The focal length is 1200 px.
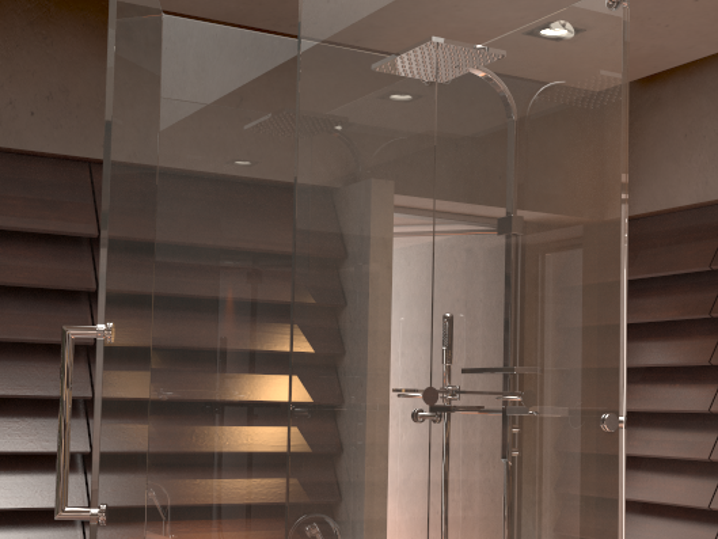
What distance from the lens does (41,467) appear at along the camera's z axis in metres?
4.16

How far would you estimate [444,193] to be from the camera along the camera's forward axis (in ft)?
8.85

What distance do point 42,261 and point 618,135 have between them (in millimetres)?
2155

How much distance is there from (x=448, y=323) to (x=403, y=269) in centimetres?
16

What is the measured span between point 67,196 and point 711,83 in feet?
8.56

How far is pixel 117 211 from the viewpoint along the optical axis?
8.36 ft

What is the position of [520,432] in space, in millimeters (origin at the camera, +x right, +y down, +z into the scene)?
(371, 374, 2741)

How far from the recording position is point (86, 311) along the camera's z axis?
14.0ft

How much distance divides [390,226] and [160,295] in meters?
0.92

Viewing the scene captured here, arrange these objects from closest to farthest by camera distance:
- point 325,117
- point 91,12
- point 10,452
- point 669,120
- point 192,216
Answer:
point 325,117 < point 192,216 < point 10,452 < point 91,12 < point 669,120

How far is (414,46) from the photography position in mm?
2693

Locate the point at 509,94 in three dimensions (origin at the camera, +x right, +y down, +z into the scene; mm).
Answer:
(350, -405, 2808)

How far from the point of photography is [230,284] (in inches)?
133

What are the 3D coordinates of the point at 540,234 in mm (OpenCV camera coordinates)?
(426, -82, 2819)

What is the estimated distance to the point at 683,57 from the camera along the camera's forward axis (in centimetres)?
466

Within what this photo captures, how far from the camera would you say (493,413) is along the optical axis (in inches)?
107

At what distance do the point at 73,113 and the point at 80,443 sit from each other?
3.84ft

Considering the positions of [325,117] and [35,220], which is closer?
[325,117]

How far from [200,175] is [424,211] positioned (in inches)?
36.4

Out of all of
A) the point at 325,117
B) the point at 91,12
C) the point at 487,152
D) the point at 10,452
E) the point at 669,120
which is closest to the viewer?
the point at 325,117

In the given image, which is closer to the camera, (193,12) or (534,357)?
(534,357)

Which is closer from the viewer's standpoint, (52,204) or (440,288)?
(440,288)

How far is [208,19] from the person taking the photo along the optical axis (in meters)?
4.62
